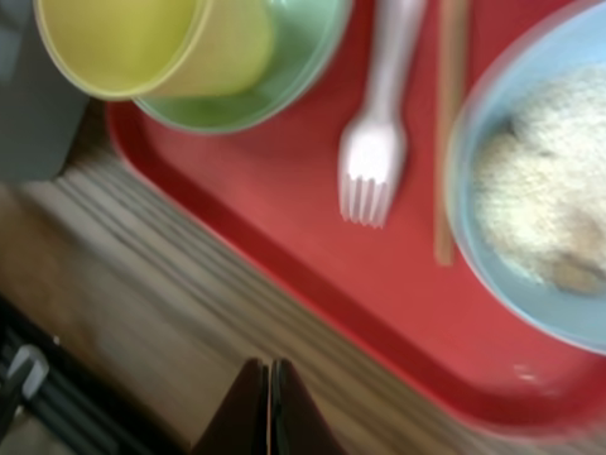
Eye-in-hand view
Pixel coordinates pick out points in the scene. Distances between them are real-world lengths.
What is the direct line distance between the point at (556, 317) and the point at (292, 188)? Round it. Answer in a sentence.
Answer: Measured in 3D, the distance from the point at (556, 317) to the point at (292, 188) is 5 inches.
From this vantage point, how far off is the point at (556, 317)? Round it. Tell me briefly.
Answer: The point at (556, 317) is at a depth of 7 inches.
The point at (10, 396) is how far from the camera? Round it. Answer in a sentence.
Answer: The camera sees the point at (10, 396) at a depth of 11 inches.
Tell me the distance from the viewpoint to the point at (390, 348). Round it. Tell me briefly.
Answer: The point at (390, 348) sits 9 inches from the camera.
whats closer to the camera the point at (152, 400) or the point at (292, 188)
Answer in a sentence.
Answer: In the depth comparison of the point at (152, 400) and the point at (292, 188), the closer one is the point at (292, 188).
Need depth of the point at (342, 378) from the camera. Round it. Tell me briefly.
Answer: The point at (342, 378) sits 9 inches from the camera.
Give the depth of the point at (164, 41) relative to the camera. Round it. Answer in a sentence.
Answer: Seen from the camera, the point at (164, 41) lies at a depth of 7 inches.
